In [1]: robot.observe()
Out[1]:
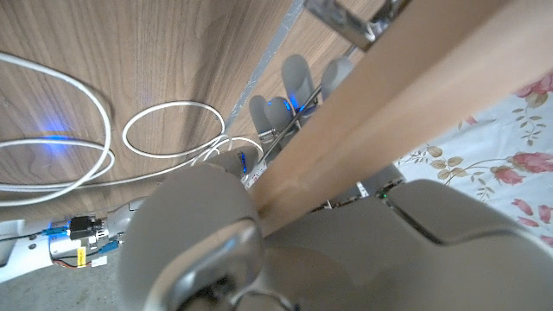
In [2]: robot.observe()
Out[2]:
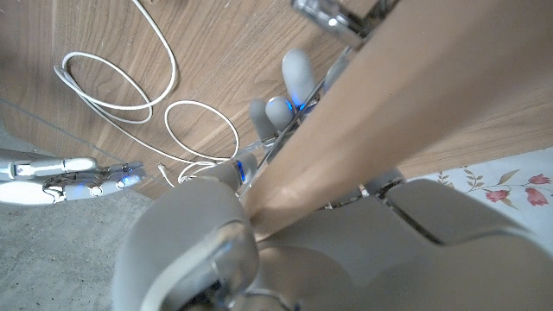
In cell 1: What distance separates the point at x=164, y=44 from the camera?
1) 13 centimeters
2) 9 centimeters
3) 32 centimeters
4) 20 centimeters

4

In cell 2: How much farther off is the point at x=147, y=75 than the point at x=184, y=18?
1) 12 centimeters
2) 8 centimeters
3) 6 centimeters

2

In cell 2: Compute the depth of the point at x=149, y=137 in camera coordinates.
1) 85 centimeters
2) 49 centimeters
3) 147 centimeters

2

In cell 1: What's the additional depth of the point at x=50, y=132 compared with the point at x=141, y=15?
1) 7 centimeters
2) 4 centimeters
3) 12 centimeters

1

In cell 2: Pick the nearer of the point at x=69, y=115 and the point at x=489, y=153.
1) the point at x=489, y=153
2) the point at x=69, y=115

1

